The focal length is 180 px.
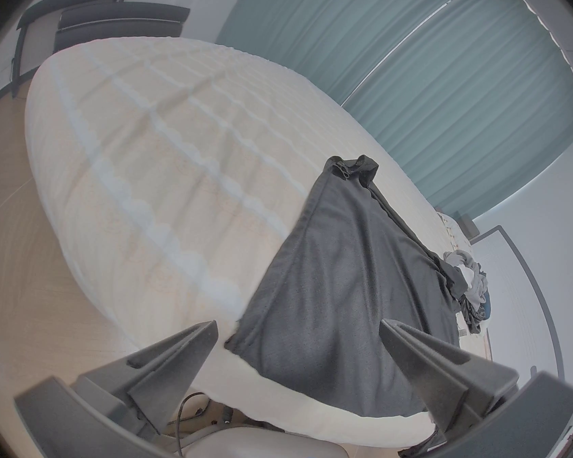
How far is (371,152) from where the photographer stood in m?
0.621

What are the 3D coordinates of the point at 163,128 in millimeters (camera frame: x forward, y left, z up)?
(144, 125, 102)

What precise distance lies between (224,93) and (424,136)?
162.8 cm

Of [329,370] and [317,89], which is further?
[317,89]

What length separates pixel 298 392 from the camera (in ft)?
0.296

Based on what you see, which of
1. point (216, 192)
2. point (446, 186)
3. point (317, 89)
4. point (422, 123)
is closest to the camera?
point (216, 192)

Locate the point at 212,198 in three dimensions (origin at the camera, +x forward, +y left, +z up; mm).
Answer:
(136, 60, 25)

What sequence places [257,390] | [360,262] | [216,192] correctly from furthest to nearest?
[360,262] > [216,192] > [257,390]

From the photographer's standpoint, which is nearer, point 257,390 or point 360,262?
point 257,390

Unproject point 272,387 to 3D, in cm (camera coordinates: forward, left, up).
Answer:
(8.7, 1.1, -10.1)

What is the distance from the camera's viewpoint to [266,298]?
114 mm

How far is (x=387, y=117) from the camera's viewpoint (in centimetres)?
119.9

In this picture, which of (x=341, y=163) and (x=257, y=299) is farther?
(x=341, y=163)

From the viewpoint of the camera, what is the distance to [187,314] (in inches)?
3.51

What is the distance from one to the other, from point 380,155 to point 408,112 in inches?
33.95

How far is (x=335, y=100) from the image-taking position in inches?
50.94

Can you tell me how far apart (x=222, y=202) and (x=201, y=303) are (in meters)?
0.080

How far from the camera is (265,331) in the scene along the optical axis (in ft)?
0.335

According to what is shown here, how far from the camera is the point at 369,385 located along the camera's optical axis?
113 mm

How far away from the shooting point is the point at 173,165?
13.2 centimetres

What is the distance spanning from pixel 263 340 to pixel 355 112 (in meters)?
1.719

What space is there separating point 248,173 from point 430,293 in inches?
15.02

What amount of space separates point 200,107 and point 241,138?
7.7cm
